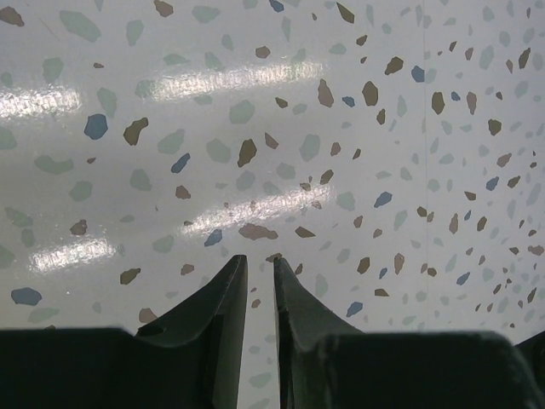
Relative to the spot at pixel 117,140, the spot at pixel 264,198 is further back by 1.7 in.
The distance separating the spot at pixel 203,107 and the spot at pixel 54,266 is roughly 5.4 in.
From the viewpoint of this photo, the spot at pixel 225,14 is 8.3 in away.
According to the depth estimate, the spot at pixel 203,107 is 8.6 in from the camera.
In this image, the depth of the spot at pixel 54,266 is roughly 8.1 in.
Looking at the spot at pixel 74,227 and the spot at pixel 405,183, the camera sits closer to the spot at pixel 74,227.
